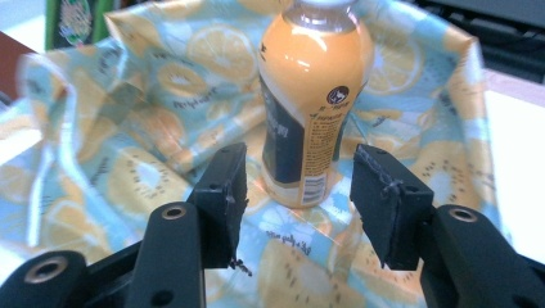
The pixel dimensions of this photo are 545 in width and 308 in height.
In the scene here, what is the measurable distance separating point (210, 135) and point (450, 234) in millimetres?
196

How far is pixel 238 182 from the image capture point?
0.087 m

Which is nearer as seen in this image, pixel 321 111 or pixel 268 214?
pixel 321 111

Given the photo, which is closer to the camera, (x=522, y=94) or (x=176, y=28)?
(x=176, y=28)

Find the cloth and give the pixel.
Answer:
(129, 128)

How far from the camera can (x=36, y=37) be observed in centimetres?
37.9

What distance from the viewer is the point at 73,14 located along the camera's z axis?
0.271 meters

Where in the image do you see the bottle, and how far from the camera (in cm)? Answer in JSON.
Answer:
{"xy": [315, 96], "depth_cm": 13.3}

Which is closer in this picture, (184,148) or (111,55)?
(111,55)

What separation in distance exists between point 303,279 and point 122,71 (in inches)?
6.55

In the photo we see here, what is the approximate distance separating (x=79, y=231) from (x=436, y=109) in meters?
0.205

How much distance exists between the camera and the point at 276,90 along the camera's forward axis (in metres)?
0.139

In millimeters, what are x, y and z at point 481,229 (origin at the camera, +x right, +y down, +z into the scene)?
(46, 17, 61)

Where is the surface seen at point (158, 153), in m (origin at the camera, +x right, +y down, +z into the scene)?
(-0.095, 0.000, 0.233)

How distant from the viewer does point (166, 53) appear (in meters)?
0.207

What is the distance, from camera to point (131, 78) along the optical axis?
187 millimetres

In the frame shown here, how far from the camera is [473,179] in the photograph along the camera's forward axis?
116 millimetres

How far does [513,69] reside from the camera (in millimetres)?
1418

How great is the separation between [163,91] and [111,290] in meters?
0.204
